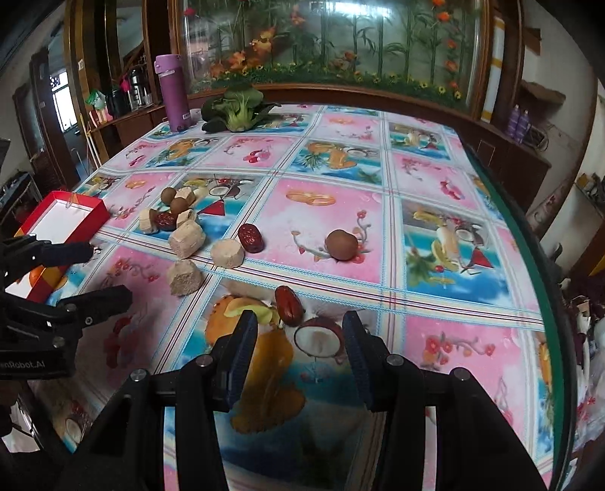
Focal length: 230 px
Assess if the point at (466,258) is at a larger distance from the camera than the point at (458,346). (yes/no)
Yes

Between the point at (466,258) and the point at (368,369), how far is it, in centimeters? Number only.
18.7

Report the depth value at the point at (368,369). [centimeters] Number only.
7.2

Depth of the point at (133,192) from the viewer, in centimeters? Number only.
28.3

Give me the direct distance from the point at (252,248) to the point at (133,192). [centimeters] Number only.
25.3

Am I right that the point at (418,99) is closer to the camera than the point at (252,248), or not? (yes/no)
No

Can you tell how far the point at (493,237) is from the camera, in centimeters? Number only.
20.9

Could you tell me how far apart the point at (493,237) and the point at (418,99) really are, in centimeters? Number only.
117.0

